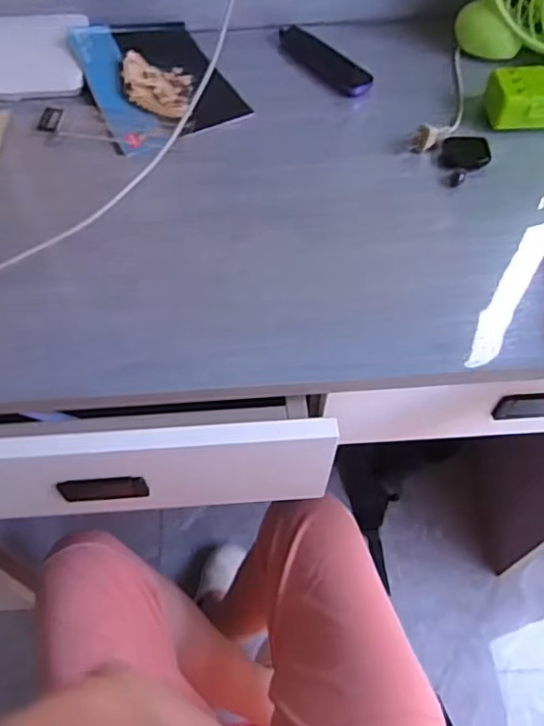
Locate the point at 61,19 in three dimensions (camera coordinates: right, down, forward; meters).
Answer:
(-0.241, -0.378, 0.685)

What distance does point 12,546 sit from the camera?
74.7 centimetres

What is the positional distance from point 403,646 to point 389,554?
1.756ft

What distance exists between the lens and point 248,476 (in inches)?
20.95

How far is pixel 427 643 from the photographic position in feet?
3.284

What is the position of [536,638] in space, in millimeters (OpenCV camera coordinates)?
(475, 508, 1053)

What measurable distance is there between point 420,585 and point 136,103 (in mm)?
906

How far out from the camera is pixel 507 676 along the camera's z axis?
0.990 meters

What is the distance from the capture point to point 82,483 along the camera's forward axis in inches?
19.03

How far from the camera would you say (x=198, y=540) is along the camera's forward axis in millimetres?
1097

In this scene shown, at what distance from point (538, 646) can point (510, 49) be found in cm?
95.2

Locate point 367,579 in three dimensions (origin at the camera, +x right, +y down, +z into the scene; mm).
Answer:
(99, 235, 610)

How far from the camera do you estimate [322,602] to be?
57.2 centimetres

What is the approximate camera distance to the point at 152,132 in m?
0.616

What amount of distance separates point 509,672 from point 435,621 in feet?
0.473

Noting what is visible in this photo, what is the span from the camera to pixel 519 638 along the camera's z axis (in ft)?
3.433
